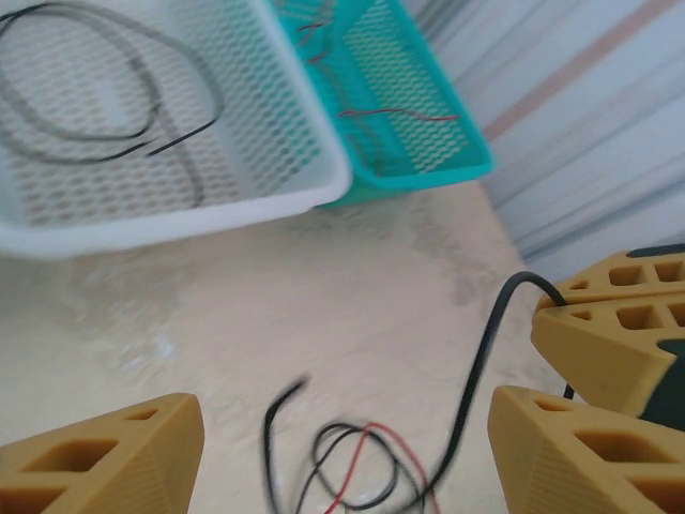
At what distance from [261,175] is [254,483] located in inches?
10.40

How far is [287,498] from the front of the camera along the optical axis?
31.5 cm

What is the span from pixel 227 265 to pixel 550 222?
1.880 ft

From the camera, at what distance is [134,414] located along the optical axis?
0.262ft

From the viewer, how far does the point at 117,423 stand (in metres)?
0.076

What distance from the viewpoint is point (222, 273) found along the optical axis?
0.365 m

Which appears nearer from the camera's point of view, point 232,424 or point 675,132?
point 232,424

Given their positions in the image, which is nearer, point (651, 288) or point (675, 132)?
point (651, 288)

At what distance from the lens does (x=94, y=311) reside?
29.5 centimetres

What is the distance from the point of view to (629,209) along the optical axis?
2.042 feet

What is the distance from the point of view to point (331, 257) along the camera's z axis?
1.463ft

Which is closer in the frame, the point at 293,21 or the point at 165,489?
the point at 165,489

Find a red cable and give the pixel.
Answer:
(352, 465)

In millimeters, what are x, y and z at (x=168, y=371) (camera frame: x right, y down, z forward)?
(-125, 86, 306)

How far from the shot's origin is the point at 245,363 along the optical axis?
34.2 cm

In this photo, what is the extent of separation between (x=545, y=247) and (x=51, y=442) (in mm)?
768

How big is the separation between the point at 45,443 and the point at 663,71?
75.5 cm

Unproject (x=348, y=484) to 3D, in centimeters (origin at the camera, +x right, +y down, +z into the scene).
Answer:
(0.9, 19.3, 34.8)
